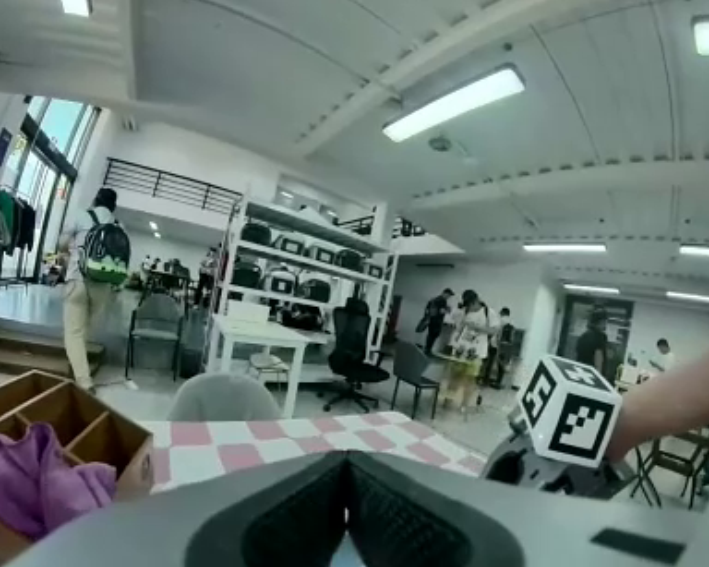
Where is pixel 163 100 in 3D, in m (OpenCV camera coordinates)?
(-1.940, -1.954, 2.307)

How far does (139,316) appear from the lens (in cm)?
231.5

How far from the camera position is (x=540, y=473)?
0.663ft

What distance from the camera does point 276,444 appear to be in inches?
16.41

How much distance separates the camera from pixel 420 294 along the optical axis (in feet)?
17.996

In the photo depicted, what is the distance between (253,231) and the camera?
2663mm

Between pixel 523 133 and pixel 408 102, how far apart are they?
42.89 inches

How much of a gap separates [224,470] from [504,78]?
2122 millimetres

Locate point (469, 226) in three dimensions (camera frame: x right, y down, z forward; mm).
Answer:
(2004, -1022, 4680)

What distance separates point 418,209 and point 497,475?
4263mm

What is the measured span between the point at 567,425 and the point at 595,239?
5.202 m

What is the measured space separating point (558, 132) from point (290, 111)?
8.438ft

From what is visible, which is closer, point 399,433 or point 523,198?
point 399,433

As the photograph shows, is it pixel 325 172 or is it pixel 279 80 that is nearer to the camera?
pixel 279 80

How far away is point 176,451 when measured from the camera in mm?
318

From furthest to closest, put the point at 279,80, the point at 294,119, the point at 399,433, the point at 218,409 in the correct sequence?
the point at 294,119 → the point at 279,80 → the point at 218,409 → the point at 399,433

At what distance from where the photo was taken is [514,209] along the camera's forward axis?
3.721 m

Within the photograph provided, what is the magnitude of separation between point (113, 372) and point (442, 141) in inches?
141.51

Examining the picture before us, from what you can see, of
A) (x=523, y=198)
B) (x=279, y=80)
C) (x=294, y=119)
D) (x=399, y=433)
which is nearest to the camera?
(x=399, y=433)

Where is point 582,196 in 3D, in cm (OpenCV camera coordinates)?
(275.7, -111.7, 283.5)

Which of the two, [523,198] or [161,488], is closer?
[161,488]

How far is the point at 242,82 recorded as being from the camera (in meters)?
2.267

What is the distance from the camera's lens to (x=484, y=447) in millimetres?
2286
